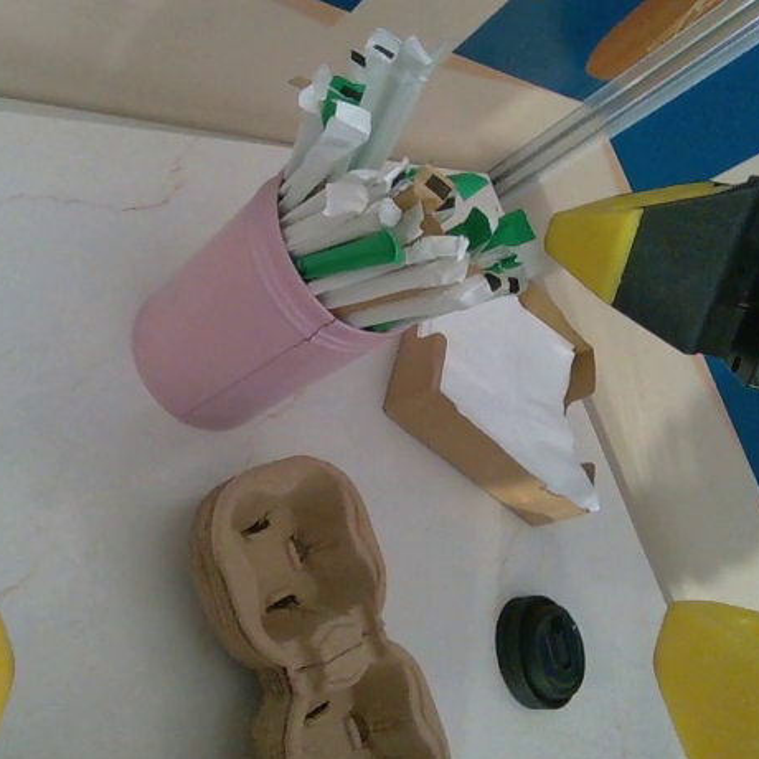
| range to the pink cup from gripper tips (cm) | 25.7 |
